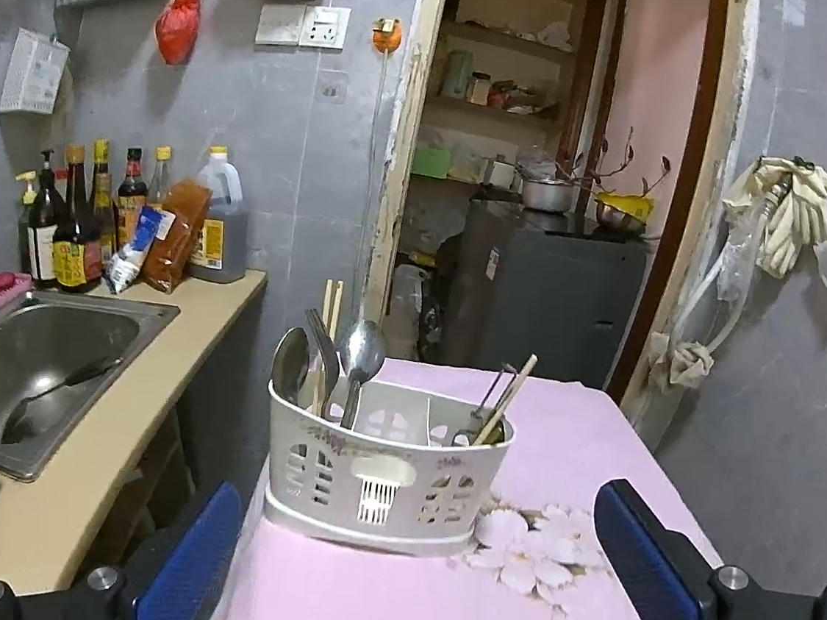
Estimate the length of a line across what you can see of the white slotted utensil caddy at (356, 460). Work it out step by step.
True size ≈ 17.3 cm
Edges: (269, 445), (490, 485)
Apparent size = sqrt((490 - 269)^2 + (485 - 445)^2) = 225 px
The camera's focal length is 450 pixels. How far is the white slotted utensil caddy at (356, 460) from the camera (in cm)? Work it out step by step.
Distance = focal length * true size / apparent size = 450 * 17.3 / 225 = 34.6 cm
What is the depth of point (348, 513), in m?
0.338
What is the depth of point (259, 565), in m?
0.321
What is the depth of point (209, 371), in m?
0.974
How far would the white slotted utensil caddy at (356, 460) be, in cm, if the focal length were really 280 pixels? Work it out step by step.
Distance = focal length * true size / apparent size = 280 * 17.3 / 225 = 21.5 cm
